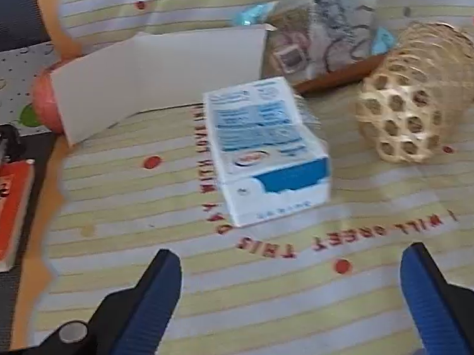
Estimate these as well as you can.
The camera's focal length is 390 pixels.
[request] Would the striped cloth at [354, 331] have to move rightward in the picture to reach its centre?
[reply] no
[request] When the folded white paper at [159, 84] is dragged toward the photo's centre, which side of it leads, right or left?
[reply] right
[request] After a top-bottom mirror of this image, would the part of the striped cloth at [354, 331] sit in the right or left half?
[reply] right
